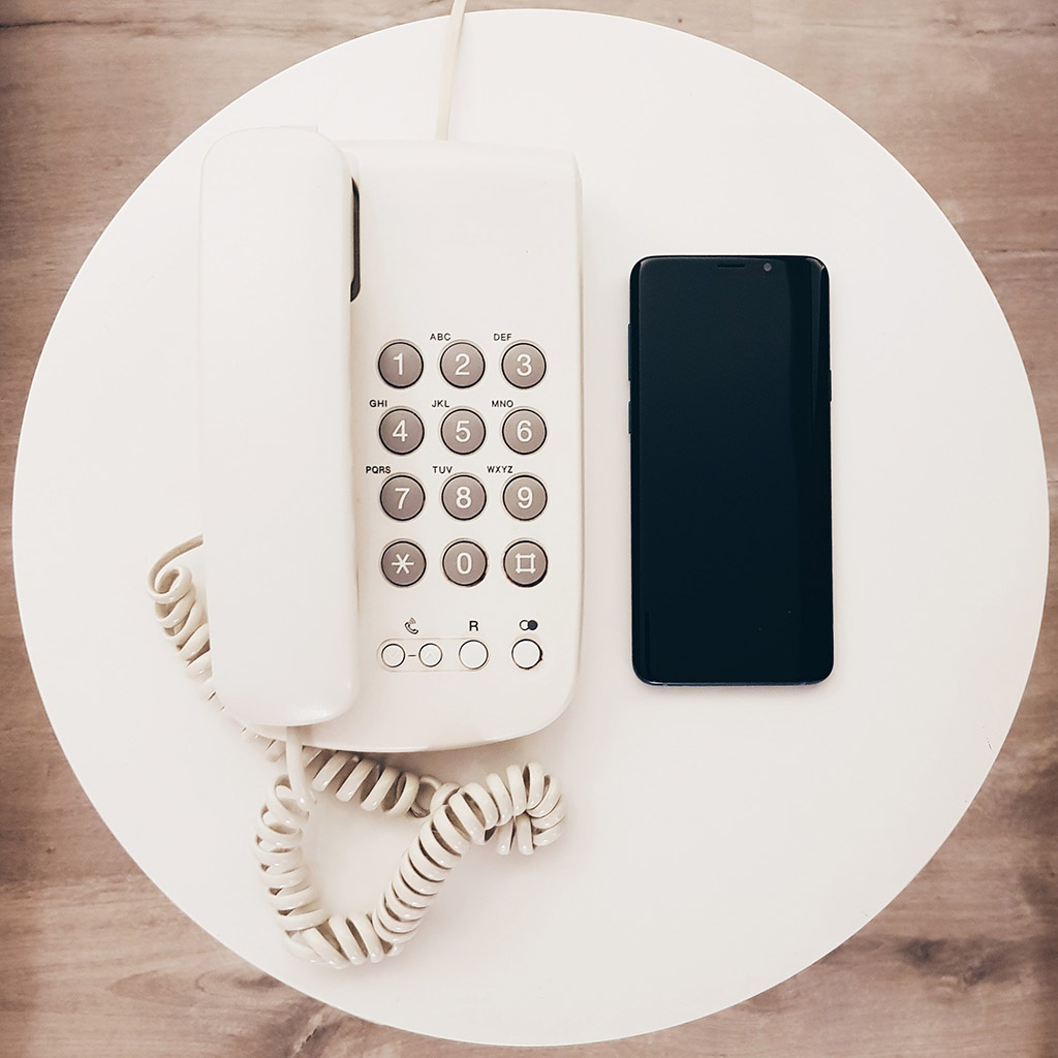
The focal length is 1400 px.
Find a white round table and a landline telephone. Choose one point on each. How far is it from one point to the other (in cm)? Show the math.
White round table: pixel (635, 759), depth ≈ 50.3 cm
Landline telephone: pixel (385, 490), depth ≈ 46.6 cm
Difference in the image plane ≈ 12.9 cm
Depth difference = 50.3 - 46.6 = 3.7 cm
Straight-line distance = sqrt(difference in the image plane^2 + depth difference^2) = sqrt(12.9^2 + 3.7^2) = 13.4 cm
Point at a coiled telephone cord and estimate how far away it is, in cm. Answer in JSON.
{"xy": [370, 787], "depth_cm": 48.8}
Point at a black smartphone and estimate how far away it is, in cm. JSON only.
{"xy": [730, 472], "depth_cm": 50.9}
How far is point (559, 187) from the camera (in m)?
0.47
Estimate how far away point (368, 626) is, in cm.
46.3
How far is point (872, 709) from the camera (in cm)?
50.5
